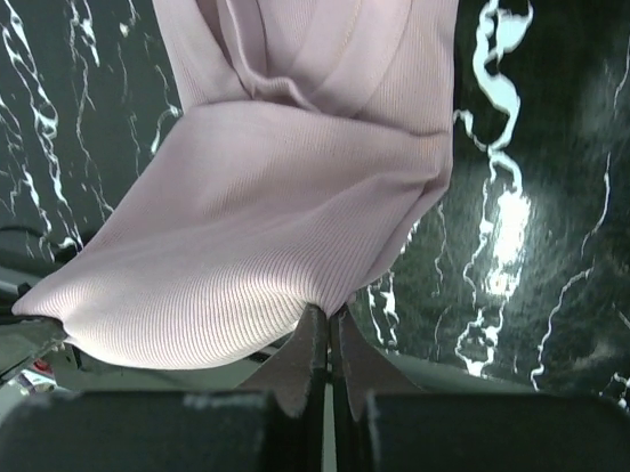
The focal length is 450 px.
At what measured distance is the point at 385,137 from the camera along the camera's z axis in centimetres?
22.6

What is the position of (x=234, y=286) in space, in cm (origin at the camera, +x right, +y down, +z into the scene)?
(-2.8, 1.8, 15.7)

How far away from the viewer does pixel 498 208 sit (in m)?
0.24

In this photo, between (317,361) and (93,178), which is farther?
(93,178)

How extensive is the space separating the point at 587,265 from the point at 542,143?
0.230 ft

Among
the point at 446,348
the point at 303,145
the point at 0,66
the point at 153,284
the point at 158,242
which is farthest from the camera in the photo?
the point at 0,66

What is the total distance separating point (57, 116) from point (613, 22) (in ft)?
1.18

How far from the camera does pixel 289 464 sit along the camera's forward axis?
1.93 inches

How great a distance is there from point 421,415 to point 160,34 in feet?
1.00

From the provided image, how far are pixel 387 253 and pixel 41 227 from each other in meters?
0.36

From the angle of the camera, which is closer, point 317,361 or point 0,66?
point 317,361

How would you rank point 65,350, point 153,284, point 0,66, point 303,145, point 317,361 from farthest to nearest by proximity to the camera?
1. point 65,350
2. point 0,66
3. point 303,145
4. point 153,284
5. point 317,361

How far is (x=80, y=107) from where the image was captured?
33.5 centimetres

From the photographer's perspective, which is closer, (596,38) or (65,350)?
(596,38)

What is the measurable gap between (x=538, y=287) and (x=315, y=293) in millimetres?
163

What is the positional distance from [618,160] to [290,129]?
161 mm

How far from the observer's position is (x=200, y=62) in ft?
0.85

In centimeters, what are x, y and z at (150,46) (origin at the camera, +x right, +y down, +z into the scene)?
(-10.4, -12.0, 29.1)

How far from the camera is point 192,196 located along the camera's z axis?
236 mm

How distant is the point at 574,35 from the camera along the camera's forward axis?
197 millimetres

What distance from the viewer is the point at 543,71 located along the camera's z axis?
207 mm

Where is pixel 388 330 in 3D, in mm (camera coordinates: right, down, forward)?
(50, 63, 296)

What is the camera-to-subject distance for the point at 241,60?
0.25m
